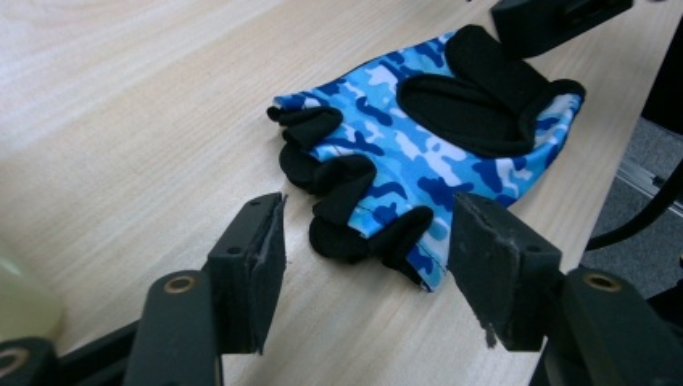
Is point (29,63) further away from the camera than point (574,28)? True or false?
True
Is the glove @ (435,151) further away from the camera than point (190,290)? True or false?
True
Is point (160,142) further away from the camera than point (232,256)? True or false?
True
